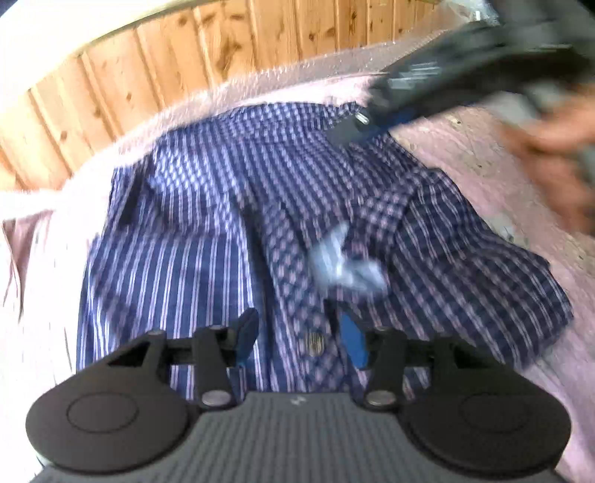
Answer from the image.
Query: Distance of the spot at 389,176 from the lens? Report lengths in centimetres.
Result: 28.5cm
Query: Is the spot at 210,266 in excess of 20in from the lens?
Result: no
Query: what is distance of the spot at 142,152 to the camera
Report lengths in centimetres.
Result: 35.7cm
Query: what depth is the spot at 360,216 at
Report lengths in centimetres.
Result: 25.4cm
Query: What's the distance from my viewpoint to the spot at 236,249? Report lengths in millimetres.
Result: 239mm
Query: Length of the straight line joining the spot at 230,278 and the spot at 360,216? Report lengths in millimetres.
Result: 130mm
